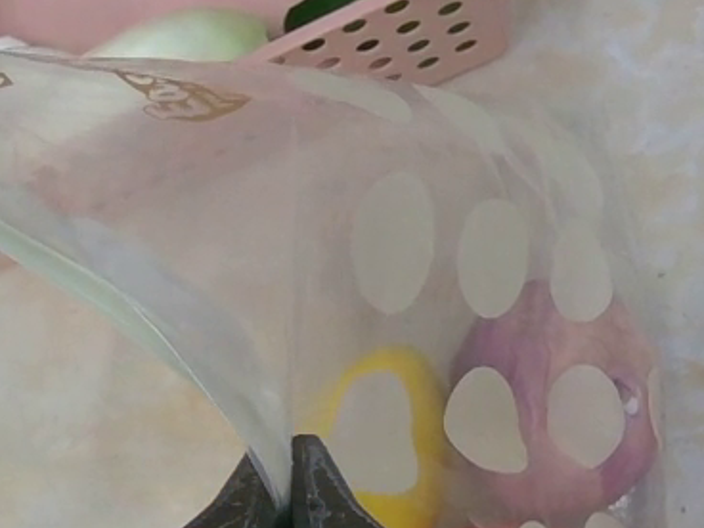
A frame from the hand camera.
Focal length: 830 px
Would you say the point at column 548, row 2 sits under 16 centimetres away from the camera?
no

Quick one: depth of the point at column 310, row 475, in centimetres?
11.8 centimetres or so.

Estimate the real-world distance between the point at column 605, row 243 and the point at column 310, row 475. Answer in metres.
Roughly 0.215 metres.

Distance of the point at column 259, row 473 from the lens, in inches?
Roughly 4.7 inches.

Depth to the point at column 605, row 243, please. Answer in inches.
It's 12.1 inches away.

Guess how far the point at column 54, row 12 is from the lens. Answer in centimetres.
I'd estimate 40.9 centimetres.

